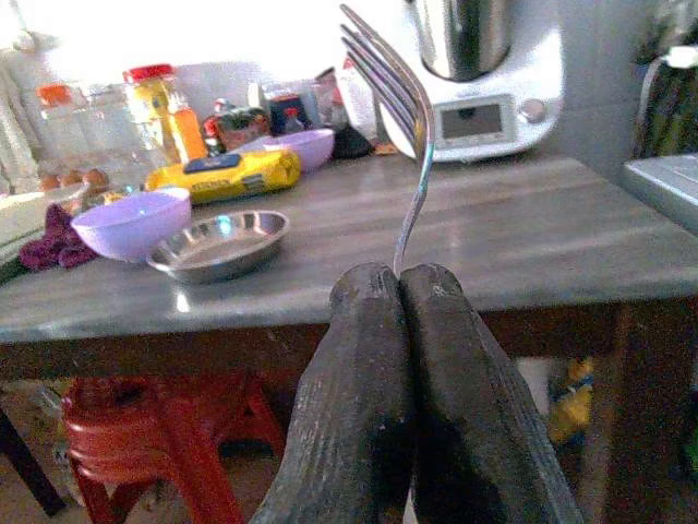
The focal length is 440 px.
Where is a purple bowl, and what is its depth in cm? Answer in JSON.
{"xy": [122, 229], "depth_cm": 50.2}
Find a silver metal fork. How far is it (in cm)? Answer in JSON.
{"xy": [410, 93], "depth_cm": 10.8}
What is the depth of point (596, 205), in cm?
47.3
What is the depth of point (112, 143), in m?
1.04
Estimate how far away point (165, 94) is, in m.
0.95
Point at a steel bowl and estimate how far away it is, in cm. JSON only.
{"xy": [224, 246], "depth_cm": 53.2}
